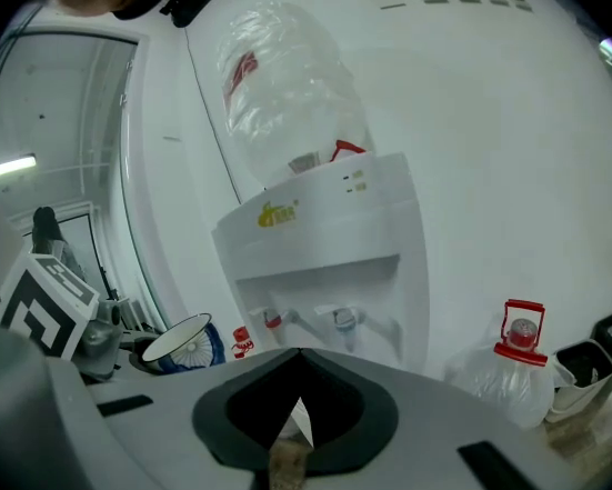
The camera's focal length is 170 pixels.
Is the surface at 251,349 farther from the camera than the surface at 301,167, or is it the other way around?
surface at 251,349
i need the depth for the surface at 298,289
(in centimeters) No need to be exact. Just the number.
24
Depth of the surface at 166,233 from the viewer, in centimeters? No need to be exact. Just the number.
55
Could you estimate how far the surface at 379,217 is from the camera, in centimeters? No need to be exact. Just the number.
15
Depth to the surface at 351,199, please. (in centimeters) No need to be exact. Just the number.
16
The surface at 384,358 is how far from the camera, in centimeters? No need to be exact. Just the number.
20
